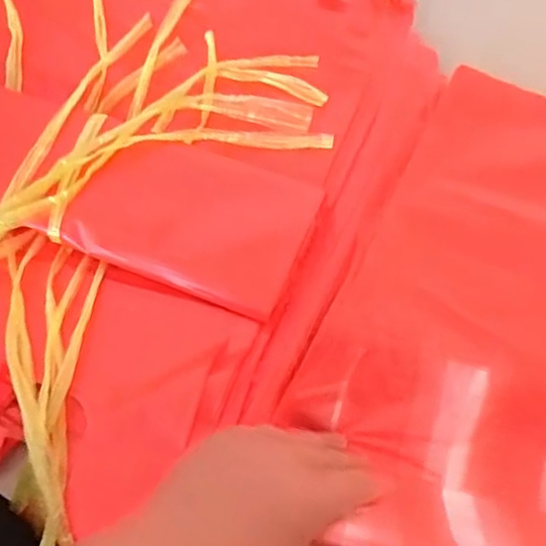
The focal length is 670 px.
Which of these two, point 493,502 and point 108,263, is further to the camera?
point 108,263

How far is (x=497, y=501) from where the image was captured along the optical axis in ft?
1.371

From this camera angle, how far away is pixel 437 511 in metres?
0.395

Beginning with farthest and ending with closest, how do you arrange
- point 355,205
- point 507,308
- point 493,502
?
point 355,205 > point 507,308 > point 493,502

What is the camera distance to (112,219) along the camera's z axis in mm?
476

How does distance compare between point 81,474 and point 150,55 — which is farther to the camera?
point 150,55

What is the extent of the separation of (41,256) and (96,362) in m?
0.095

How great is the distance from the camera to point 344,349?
418 millimetres

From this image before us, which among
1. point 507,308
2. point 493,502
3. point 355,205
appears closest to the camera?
point 493,502

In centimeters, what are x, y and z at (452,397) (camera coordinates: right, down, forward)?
(11.2, 7.9, 43.0)

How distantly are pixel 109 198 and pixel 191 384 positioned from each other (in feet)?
0.487

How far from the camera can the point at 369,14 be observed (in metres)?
0.567

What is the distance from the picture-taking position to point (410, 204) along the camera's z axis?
19.62 inches

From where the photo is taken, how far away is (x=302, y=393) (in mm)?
415

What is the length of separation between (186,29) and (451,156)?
0.775ft

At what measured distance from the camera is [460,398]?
1.411ft

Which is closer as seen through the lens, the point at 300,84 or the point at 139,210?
the point at 139,210

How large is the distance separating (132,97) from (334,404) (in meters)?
0.295

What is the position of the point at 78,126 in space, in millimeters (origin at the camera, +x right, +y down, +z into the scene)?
(-153, -114, 523)

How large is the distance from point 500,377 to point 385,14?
31.0 cm

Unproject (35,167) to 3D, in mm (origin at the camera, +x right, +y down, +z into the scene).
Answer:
(-176, -78, 489)

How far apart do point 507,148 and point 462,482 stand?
24.5 cm

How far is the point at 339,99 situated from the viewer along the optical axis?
1.789 ft
